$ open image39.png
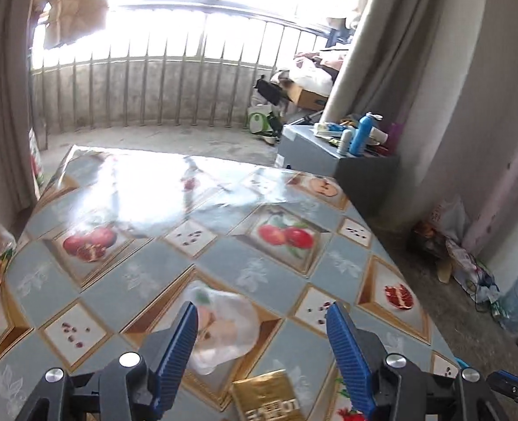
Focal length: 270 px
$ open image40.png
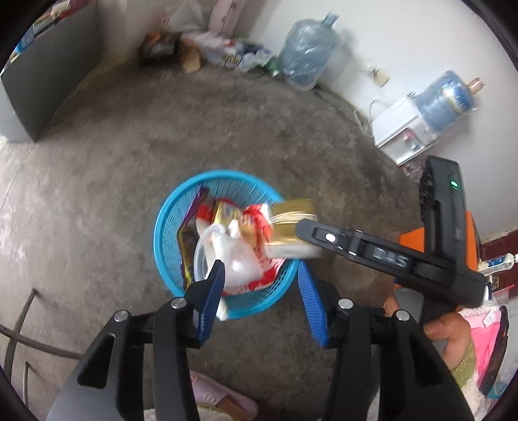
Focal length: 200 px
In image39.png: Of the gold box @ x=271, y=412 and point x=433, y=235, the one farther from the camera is point x=433, y=235.
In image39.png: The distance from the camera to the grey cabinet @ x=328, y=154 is 39.9 in.
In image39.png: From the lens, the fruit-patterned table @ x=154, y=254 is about 13.0 in away.
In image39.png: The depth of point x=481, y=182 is 49.8 in.
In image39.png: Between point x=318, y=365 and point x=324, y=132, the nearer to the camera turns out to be point x=318, y=365.
